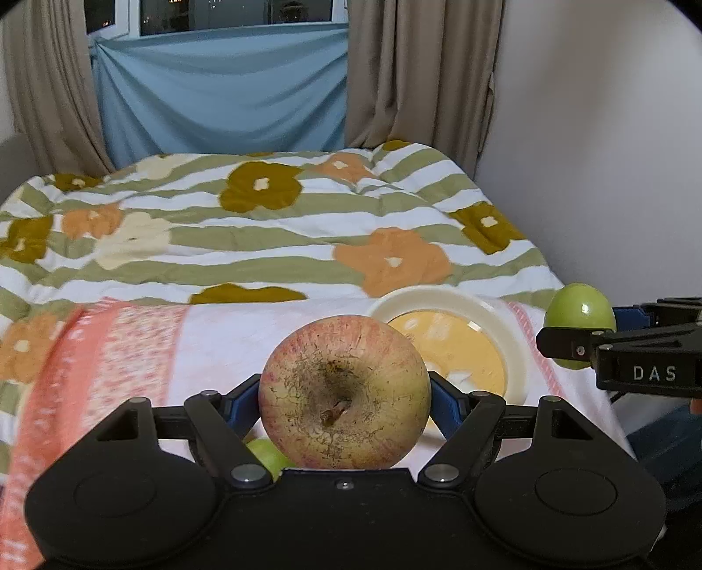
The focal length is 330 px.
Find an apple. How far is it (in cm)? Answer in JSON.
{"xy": [345, 390], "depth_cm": 11.7}
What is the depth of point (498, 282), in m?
0.72
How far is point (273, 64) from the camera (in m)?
1.10
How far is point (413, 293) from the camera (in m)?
0.40
